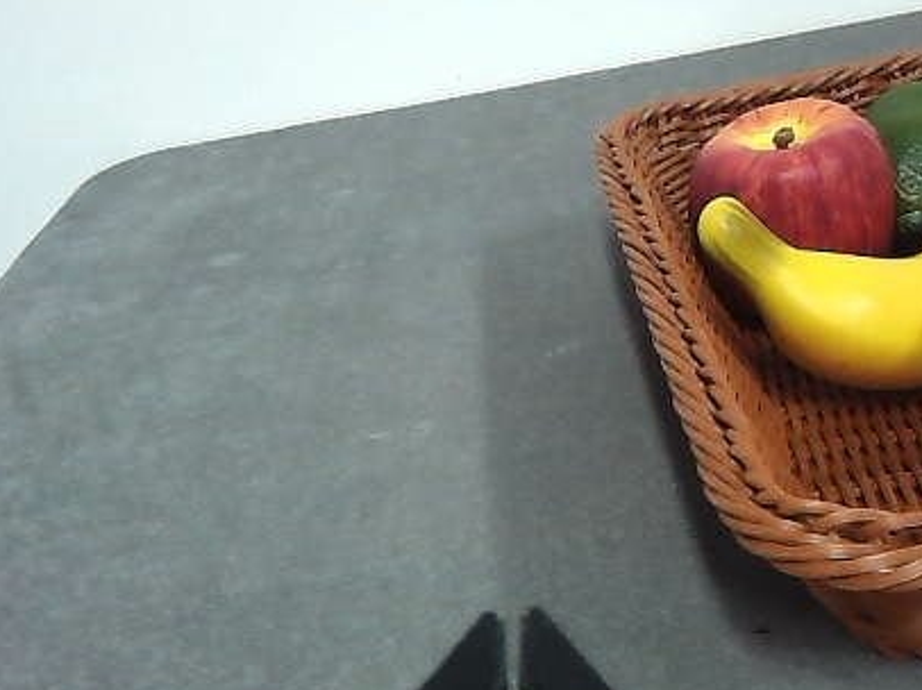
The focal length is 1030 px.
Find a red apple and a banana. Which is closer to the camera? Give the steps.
Red apple: pixel (802, 160), depth ≈ 33.1 cm
Banana: pixel (873, 323), depth ≈ 29.4 cm
Comparison: 29.4 < 33.1
Closer: banana
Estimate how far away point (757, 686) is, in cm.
25.4
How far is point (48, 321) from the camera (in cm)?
50.2
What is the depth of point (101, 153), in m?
0.705
